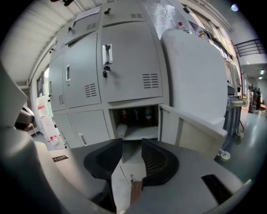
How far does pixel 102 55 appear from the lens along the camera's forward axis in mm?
225

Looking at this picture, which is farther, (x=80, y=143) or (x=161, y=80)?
(x=80, y=143)

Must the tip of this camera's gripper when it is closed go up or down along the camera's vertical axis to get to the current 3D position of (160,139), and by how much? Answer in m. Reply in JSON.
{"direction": "down", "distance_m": 0.125}

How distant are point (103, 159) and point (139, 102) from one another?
0.246 meters

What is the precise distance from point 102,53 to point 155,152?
0.384 m

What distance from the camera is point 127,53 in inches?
8.86

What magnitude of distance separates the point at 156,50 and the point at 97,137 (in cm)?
56.3

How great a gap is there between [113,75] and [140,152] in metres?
0.586

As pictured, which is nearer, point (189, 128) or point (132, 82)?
point (189, 128)

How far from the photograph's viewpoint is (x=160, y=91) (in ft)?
0.860

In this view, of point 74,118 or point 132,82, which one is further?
point 74,118

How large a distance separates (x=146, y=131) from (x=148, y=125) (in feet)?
0.240

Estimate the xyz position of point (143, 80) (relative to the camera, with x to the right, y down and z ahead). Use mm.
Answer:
(46, -114, 252)

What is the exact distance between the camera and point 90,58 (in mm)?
241

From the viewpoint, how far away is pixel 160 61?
0.233 meters

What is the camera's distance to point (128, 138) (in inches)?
15.20

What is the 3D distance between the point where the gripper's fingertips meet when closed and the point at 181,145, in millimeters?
163

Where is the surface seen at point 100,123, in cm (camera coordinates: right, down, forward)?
(-17.1, 8.4, 31.1)

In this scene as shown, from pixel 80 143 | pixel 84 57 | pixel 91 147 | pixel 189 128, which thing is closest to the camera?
pixel 91 147

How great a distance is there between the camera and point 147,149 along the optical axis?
81 millimetres

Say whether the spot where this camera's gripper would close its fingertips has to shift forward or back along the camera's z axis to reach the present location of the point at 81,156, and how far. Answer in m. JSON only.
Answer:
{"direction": "back", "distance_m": 0.069}

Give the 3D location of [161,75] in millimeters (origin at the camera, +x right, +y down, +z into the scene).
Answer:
(128, -140, 247)

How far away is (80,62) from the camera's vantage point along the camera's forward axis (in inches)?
9.63

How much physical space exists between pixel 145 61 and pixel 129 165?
0.658 metres

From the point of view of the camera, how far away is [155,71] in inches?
9.60

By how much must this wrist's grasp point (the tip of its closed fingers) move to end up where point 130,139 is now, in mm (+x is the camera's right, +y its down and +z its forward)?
(-6, 155, 279)

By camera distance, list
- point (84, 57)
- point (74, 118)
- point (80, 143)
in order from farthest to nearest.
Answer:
point (80, 143)
point (74, 118)
point (84, 57)
